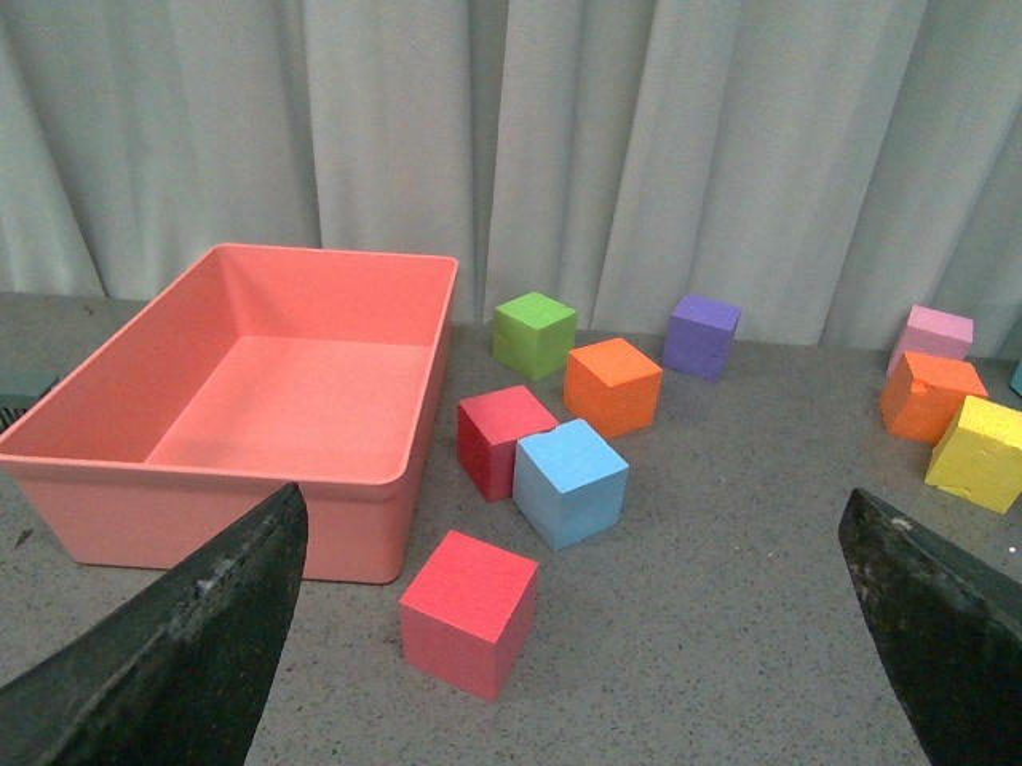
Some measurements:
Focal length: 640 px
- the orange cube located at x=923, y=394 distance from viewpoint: 22.1 inches
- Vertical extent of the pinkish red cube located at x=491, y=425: 2.4 inches
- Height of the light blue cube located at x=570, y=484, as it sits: 2.4 inches
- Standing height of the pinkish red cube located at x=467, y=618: 2.3 inches
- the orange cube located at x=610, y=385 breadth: 3.4 inches
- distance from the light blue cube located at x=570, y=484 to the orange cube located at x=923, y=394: 14.1 inches
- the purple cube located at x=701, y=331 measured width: 2.4 inches
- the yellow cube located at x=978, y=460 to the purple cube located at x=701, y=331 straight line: 9.9 inches
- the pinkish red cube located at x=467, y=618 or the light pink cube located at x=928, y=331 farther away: the light pink cube
